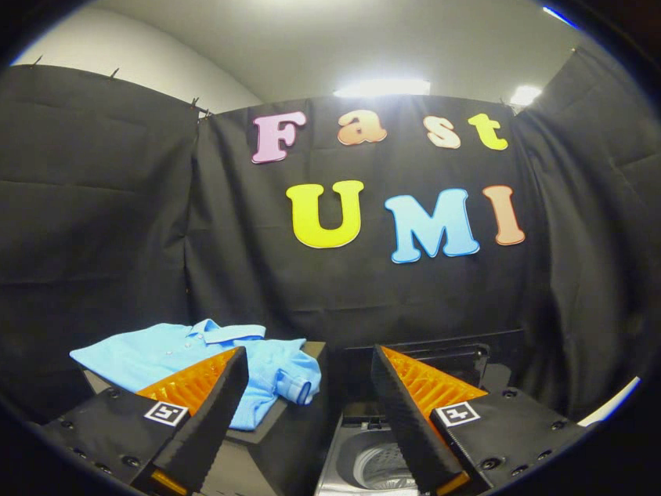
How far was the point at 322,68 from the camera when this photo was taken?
2084mm

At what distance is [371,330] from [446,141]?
1007 mm

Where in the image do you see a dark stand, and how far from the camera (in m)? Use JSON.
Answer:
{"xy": [278, 427], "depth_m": 0.205}

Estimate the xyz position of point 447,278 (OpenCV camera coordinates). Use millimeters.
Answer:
(453, 134, 914)

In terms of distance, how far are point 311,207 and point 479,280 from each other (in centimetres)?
77.7

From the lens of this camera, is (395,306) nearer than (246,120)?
Yes

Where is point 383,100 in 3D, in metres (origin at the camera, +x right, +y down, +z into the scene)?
(0.284, -0.872, 1.104)

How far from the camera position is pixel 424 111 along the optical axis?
3.471ft

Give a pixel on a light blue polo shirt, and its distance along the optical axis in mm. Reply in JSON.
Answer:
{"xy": [160, 350], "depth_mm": 330}

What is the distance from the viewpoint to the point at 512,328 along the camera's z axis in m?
0.85

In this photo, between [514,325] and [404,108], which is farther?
[404,108]

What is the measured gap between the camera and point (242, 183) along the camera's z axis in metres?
1.08

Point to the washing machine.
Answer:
[357,465]

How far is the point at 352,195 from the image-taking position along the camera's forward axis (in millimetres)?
1050

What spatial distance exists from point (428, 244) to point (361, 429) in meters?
0.77

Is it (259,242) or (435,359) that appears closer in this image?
(435,359)

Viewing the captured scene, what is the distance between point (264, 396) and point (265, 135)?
1254mm

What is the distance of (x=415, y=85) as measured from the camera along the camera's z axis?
7.097ft

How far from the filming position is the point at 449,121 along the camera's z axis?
1.03 metres

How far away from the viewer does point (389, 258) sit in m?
0.97
